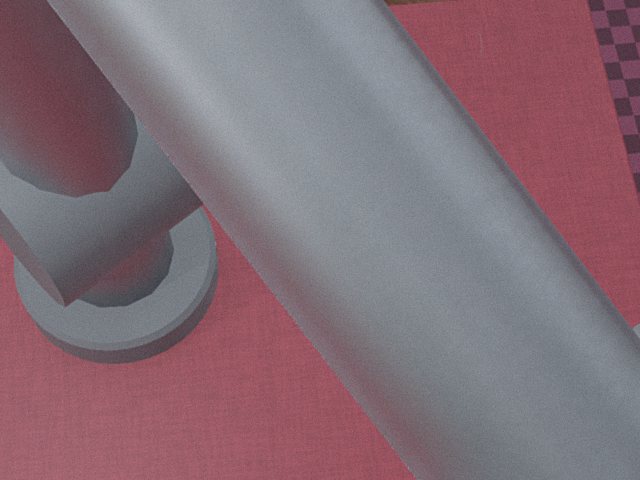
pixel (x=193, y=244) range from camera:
819 mm.
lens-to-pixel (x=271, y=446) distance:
790 mm.
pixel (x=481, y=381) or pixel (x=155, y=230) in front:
Pixel (x=481, y=381).
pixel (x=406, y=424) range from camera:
343 mm.
